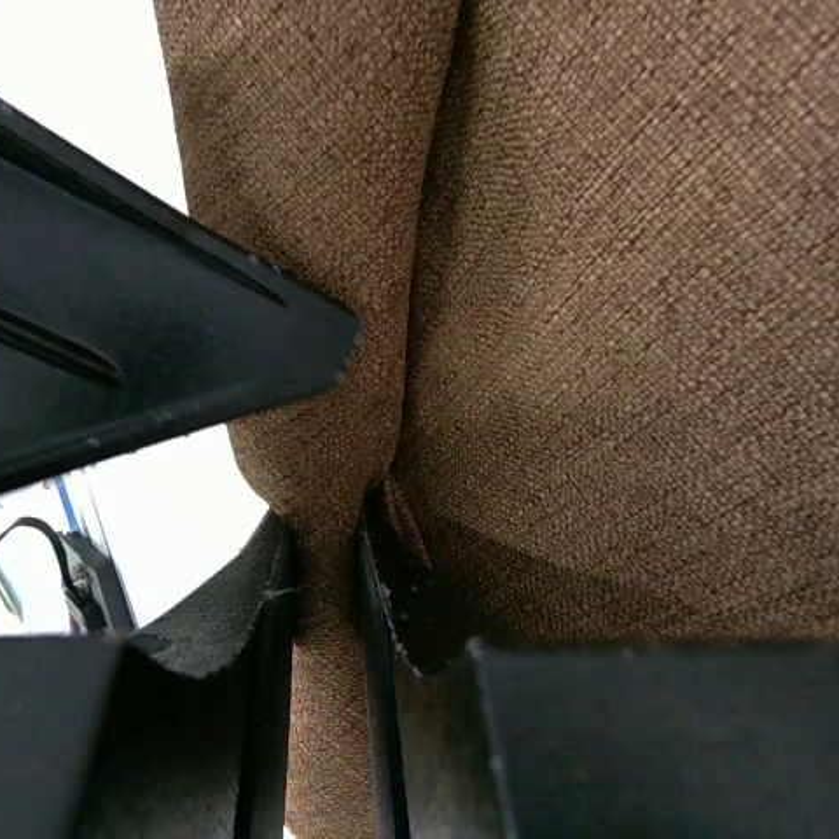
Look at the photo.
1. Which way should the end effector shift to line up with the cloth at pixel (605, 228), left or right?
right
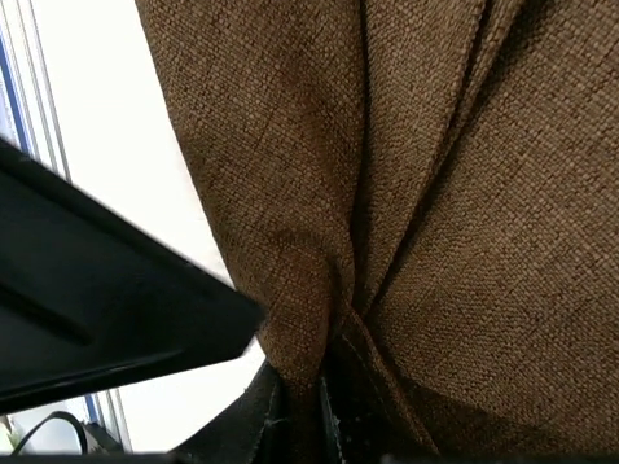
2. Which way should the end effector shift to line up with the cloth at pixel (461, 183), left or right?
right
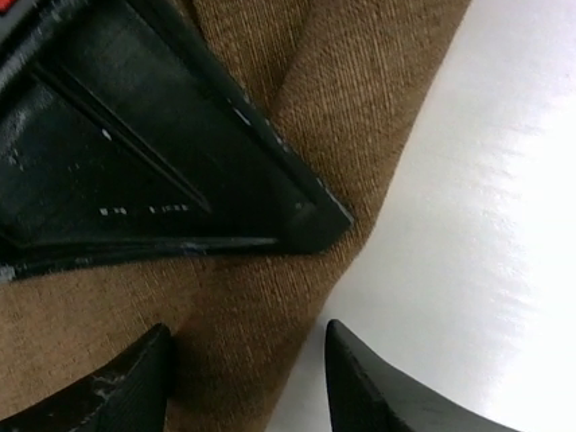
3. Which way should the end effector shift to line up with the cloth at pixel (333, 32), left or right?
right
